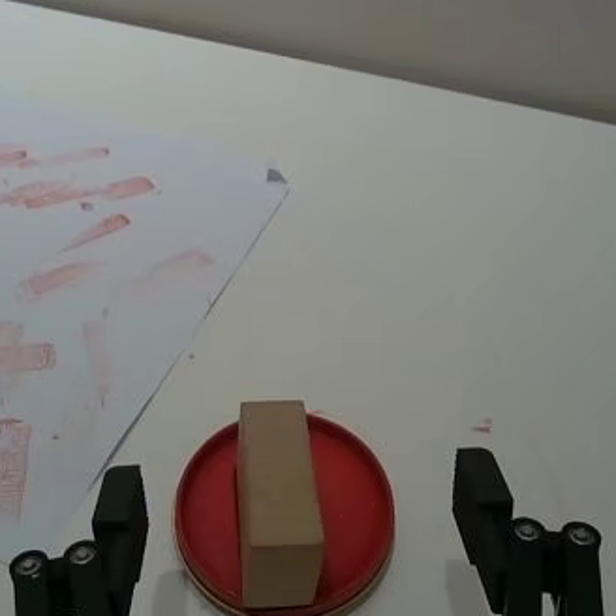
Range to the stamp? Report lengths in mm. 180
How long is the stamp, measured along its longest visible side? Report lengths in mm. 52
Find the true width of the stamp. Report lengths in mm. 19
